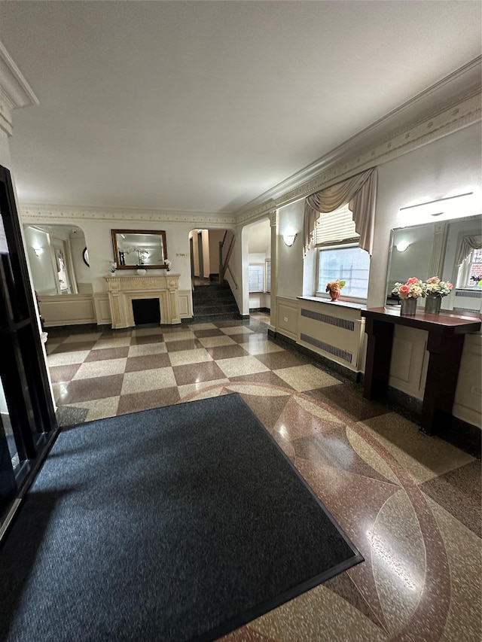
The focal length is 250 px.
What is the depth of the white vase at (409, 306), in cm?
236.7
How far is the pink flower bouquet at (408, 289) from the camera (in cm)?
235.2
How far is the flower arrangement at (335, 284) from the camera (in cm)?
366.6
